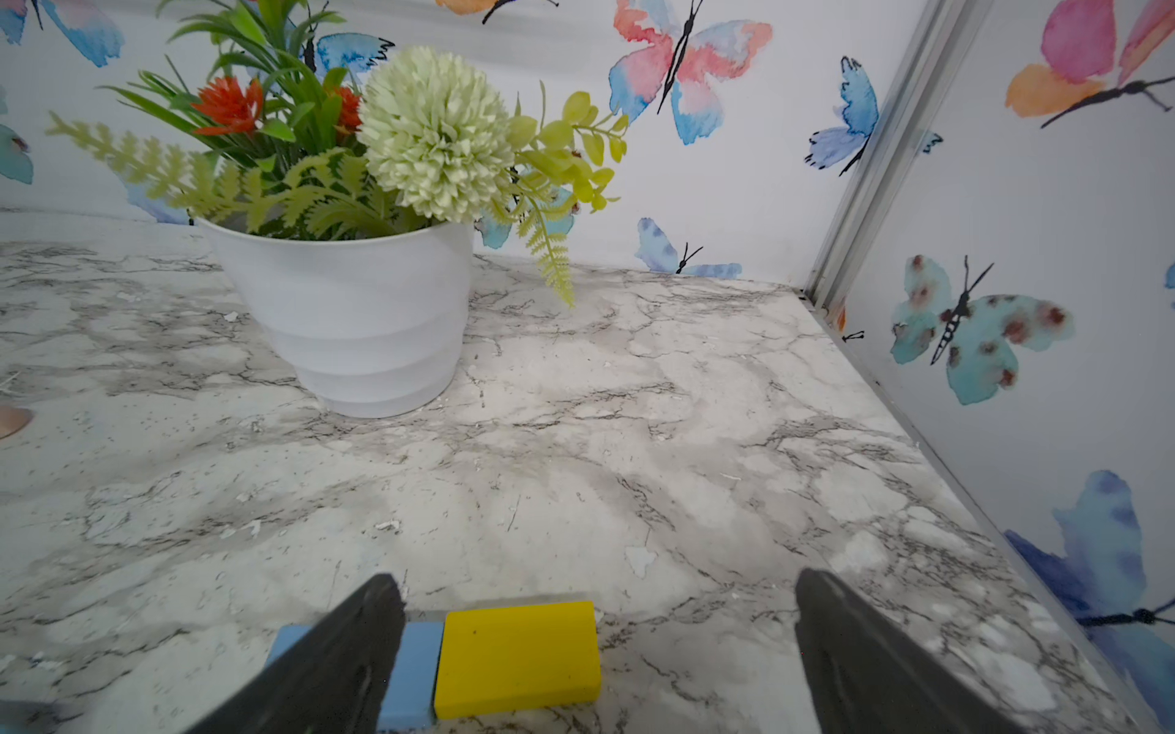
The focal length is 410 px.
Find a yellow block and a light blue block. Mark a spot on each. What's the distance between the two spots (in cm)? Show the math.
Yellow block: pixel (520, 656), depth ≈ 15.5 cm
Light blue block: pixel (406, 689), depth ≈ 14.4 cm
Difference in the image plane ≈ 3.9 cm
Depth difference = 15.5 − 14.4 = 1.1 cm
Distance = √(difference in the image plane² + depth difference²) = √(3.9² + 1.1²) = 4.1 cm
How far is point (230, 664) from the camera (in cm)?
15.6
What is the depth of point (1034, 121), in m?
0.326
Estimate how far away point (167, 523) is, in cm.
19.3
